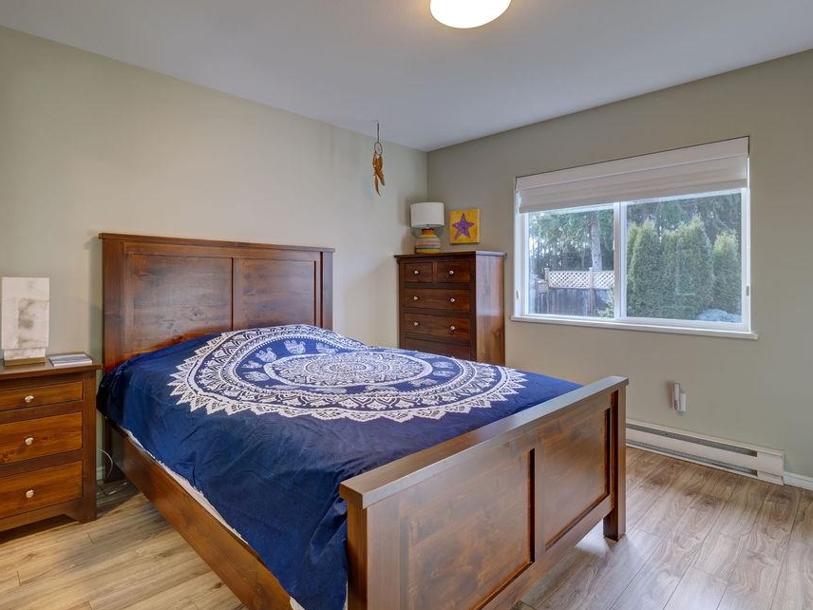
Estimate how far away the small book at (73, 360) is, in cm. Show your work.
Edge pixels: (48, 361), (91, 358)
Physical size ≈ 21.7 cm
Apparent size = √((91 − 48)² + (361 − 358)²) = 43 px
Focal length ≈ 450 px
Depth = focal length × physical size ÷ apparent size = 450 × 21.7 ÷ 43 = 227.1 cm
